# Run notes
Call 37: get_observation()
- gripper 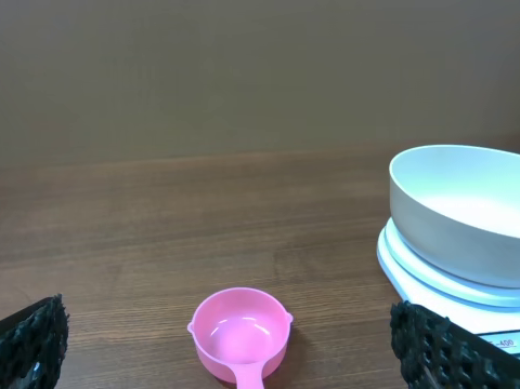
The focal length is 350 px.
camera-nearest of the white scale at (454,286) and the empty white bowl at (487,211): The white scale.
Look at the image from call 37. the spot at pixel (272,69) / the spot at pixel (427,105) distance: 29.1cm.
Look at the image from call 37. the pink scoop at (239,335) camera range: 28.4cm.
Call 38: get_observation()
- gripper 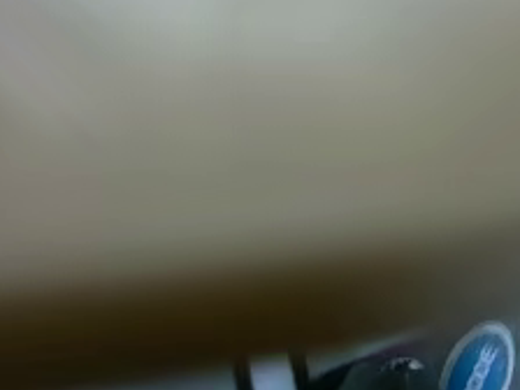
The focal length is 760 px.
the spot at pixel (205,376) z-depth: 9.9cm.
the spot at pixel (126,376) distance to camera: 9.9cm.
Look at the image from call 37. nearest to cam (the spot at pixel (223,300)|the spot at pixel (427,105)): The spot at pixel (223,300).
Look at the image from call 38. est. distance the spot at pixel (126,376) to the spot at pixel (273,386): 1.8cm.
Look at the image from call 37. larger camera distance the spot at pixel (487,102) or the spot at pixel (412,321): The spot at pixel (487,102).
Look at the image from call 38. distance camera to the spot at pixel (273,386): 9.9cm.
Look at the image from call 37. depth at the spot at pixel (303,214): 45.1cm.
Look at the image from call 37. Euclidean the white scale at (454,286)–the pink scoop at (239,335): 17.8cm.
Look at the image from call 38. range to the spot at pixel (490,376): 10.7cm.
